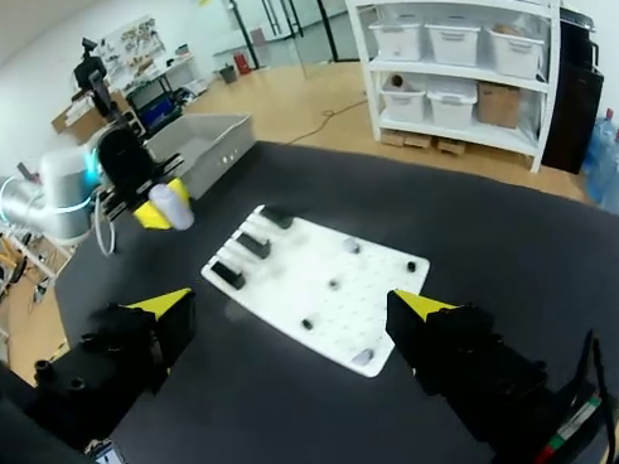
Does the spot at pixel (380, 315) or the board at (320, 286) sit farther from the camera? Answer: the board at (320, 286)
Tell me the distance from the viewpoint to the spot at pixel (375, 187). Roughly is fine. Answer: approx. 0.43 m
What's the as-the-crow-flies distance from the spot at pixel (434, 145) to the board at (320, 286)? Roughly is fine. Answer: approx. 1.64 m
